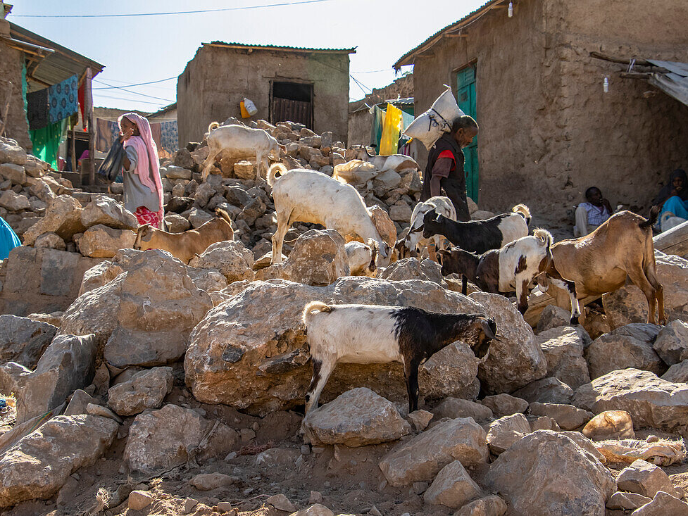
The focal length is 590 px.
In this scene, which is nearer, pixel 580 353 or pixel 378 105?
pixel 580 353

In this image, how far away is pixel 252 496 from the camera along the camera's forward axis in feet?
8.04

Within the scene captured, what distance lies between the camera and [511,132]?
11.8 m

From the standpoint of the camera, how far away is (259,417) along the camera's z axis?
3241 millimetres

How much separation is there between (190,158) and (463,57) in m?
6.59

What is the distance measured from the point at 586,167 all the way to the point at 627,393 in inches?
341

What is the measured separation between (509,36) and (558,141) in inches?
99.6

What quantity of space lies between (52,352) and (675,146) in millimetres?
11283

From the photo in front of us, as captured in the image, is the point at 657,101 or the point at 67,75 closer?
the point at 657,101

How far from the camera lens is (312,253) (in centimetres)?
461

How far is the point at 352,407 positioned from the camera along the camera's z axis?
2751 millimetres

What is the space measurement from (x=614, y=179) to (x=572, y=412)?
9.05m

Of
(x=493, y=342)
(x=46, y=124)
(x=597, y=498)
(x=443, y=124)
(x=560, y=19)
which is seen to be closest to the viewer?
(x=597, y=498)

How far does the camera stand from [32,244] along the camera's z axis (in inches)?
258

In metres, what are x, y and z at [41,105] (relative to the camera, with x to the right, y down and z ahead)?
(-8.78, -4.43, 16.86)

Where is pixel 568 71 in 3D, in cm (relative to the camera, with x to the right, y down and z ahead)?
(406, -337, 1067)

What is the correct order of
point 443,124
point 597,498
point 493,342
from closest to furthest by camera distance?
point 597,498, point 493,342, point 443,124

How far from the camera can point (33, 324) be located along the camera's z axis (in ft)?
13.8

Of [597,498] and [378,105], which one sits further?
[378,105]

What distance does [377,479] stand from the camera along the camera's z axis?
101 inches

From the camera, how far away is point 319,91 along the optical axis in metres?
17.4

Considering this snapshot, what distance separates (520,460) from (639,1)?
1109cm

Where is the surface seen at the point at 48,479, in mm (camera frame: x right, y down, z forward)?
(-1325, 996, 2613)
